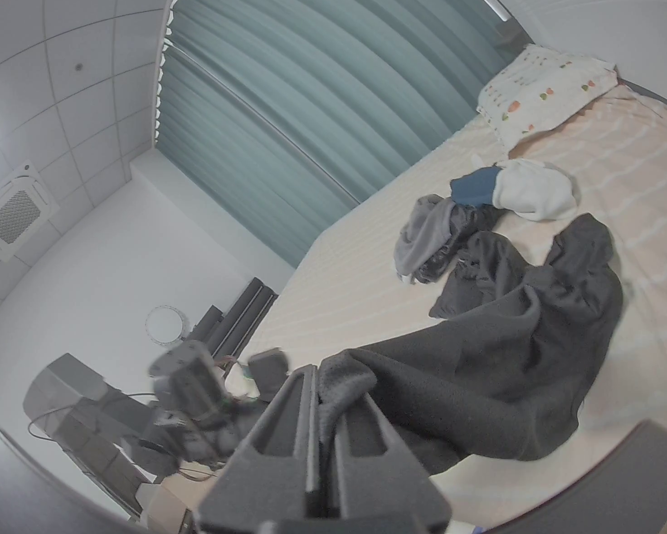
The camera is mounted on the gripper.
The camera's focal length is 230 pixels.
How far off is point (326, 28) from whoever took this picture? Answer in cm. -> ~107.1 centimetres
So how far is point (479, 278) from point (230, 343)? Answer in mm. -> ~2844 millimetres
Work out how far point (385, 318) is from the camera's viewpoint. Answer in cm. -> ~62.8 centimetres
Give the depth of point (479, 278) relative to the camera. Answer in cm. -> ~41.6 centimetres
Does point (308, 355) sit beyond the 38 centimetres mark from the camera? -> Yes
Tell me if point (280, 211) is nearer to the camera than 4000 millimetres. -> Yes
